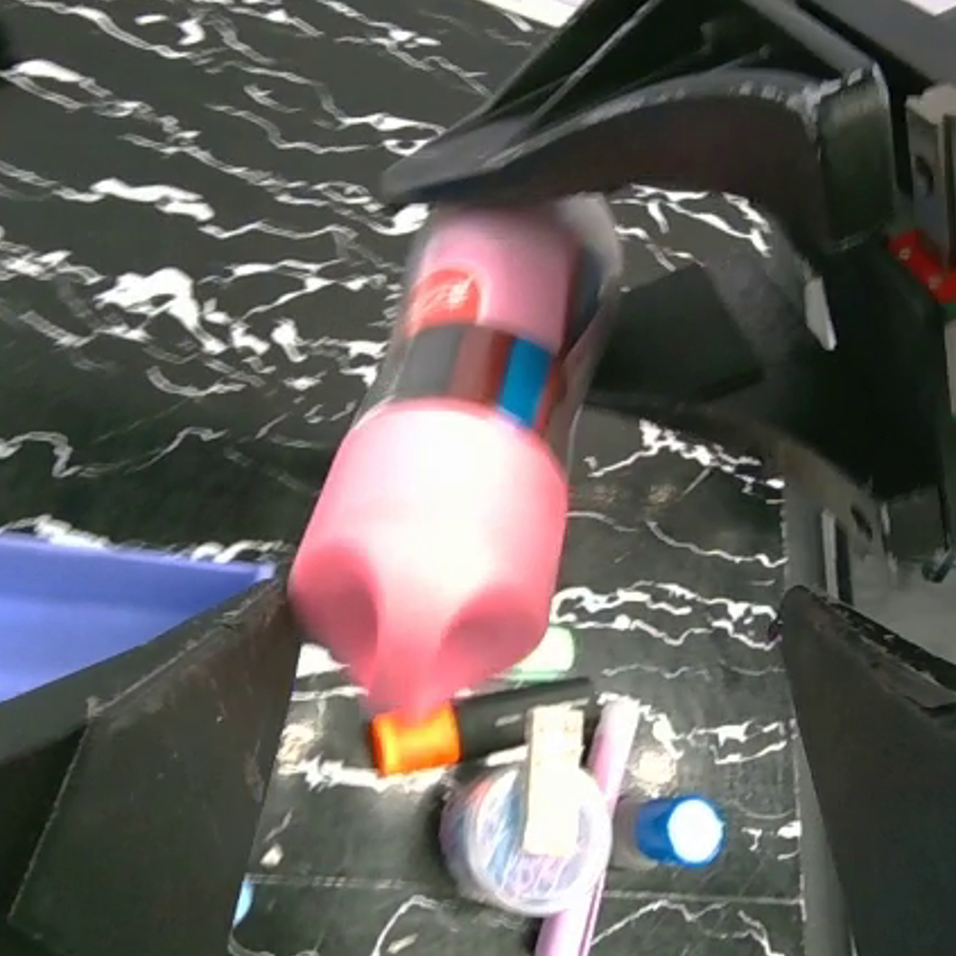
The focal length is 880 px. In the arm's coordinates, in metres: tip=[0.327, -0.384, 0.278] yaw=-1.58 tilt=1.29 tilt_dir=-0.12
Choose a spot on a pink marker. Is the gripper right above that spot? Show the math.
Pink marker: at (426, 568)
Spot straight below the gripper: (541, 606)
Gap right in the image ≈ -0.023 m
Gap up in the image ≈ 0.000 m
Image right, in the arm's axes = (cos(yaw), sin(yaw)) = (cos(-1.58), sin(-1.58)) = (-0.009, -1.000)
Image up, in the arm's axes = (-sin(yaw), cos(yaw)) = (1.000, -0.009)
Move = gap right × image right + gap up × image up = -0.023 × (-0.009, -1.000) + 0.000 × (1.000, -0.009) = (0.000, 0.023) m
New position = tip + move = (0.327, -0.384) + (0.000, 0.023) = (0.327, -0.361) m
Length of the move = √(0.000² + 0.023²) = 0.023 m
Lined up (within 0.02 m)? 0.023 ≥ 0.02, so no
